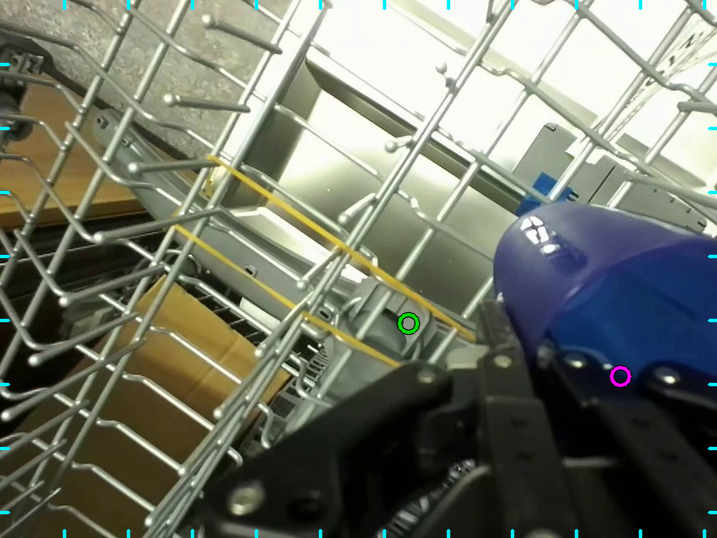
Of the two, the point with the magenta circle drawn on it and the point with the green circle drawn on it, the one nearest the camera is the point with the magenta circle drawn on it.
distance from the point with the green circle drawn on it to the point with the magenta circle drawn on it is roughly 7.3 inches
